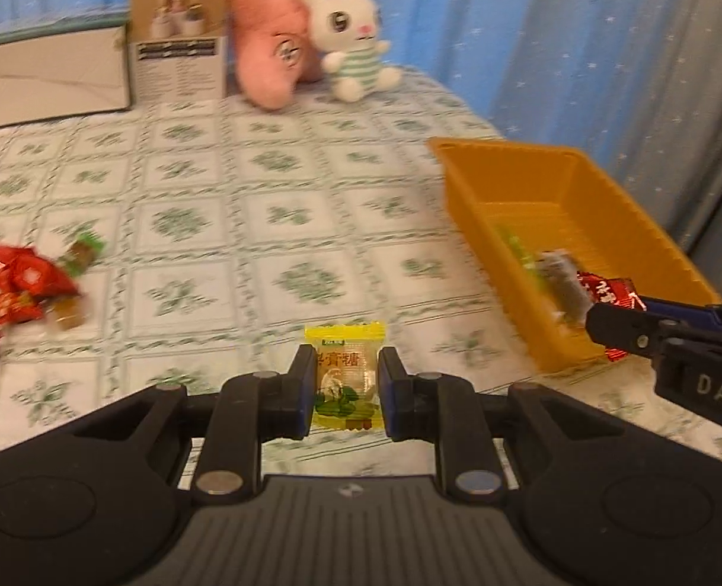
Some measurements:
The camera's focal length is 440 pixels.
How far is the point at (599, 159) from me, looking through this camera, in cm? Close to 105.8cm.
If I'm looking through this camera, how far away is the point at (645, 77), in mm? The camera is 865mm from the point at (645, 77).
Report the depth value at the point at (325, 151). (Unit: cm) It's about 48.6cm away.
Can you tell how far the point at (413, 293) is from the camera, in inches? 14.2in from the camera.
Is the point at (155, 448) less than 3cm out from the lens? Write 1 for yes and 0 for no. 0
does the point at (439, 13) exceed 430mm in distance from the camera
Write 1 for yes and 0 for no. 1
